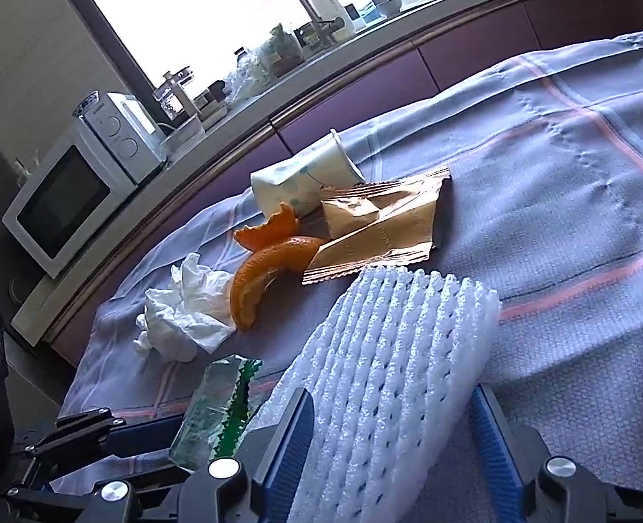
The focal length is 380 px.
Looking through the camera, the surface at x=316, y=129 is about 74 cm away.
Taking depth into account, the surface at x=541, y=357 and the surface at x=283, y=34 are 121 cm apart.
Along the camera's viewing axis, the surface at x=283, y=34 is 104 cm out.
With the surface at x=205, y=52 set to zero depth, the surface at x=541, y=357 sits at -110 cm.
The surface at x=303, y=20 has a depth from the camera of 106 cm.
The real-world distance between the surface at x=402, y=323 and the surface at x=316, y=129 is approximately 67 cm.
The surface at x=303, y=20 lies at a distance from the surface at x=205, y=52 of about 39 cm.
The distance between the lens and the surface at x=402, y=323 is 13 cm.
